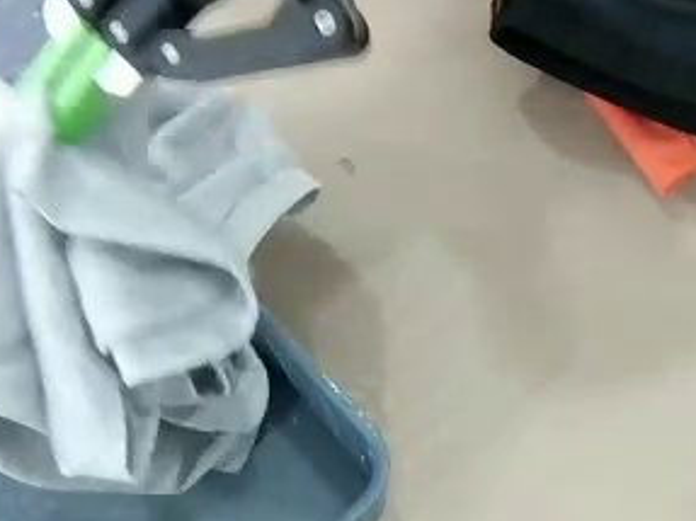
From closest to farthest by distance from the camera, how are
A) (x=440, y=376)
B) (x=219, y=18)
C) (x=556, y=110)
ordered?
(x=440, y=376)
(x=556, y=110)
(x=219, y=18)

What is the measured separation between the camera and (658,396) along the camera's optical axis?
466 mm

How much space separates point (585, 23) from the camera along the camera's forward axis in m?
0.48

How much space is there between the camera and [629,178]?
51.6 cm

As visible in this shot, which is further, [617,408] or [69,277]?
[617,408]

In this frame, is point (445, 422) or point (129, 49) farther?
point (445, 422)

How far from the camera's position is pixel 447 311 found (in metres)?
0.50

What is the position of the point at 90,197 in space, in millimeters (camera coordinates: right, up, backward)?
(-82, 22, -275)

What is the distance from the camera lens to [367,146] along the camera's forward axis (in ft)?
1.79

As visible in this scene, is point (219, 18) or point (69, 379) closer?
point (69, 379)

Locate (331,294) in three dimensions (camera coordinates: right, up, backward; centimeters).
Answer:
(-1.0, -2.0, -51.3)

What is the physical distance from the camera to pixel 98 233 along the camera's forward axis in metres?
0.27

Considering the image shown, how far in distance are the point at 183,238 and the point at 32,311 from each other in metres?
0.06

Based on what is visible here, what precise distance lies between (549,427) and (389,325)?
10.8cm

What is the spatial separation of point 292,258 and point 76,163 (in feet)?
0.84

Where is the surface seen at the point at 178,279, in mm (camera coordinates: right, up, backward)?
(-58, -6, -297)

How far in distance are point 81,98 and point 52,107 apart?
0.44 inches

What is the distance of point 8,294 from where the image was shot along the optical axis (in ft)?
0.90

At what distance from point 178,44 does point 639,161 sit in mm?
333

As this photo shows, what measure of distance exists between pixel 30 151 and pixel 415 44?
35.6 centimetres

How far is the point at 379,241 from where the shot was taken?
0.52 metres

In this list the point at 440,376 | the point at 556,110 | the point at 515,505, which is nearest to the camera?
the point at 515,505

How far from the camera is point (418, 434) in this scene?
0.48m
